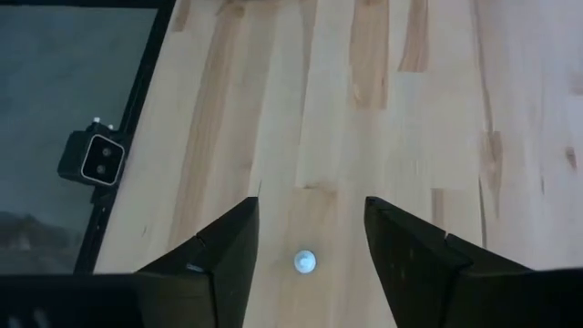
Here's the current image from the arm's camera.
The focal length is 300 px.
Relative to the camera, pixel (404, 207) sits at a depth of 279 mm.
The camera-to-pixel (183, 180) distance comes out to 307 mm.
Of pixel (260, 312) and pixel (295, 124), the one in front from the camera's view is pixel (260, 312).
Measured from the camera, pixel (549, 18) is 326 mm away.
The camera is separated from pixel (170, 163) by 315 mm.
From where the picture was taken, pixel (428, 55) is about 327 mm away.
